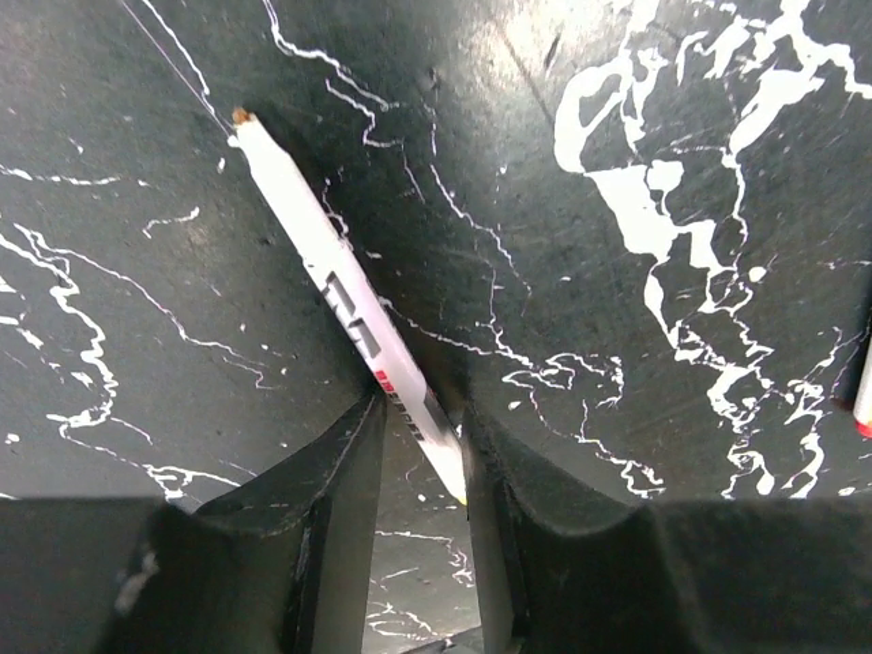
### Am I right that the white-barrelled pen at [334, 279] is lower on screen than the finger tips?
No.

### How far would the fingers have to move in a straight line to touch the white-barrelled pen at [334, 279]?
The white-barrelled pen at [334, 279] is 48 mm away.

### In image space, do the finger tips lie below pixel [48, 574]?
No.

